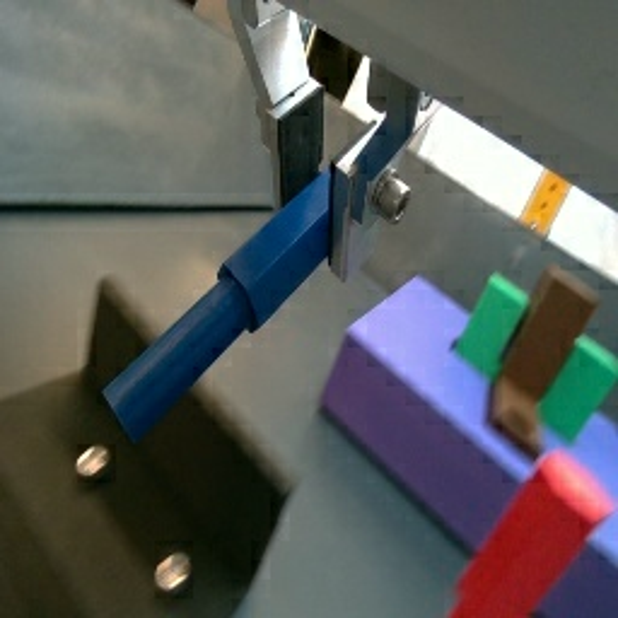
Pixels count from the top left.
Prompt: Of the blue peg at (232, 295) and the point at (305, 300), which lies nearer to the camera?
Response: blue peg at (232, 295)

Prompt: Next, the distance between the point at (305, 300) and the blue peg at (232, 295). Report lengths in cm.
Response: 29.1

Prompt: What's the straight distance from the point at (95, 273) over to the point at (578, 421), in cm?
Response: 37.0

Prompt: Is the point at (310, 175) further away from the camera than the point at (377, 414)? Yes or no?
Response: no

Prompt: Identify the one closer to the camera: the point at (56, 71) or the point at (348, 341).
Response: point at (348, 341)

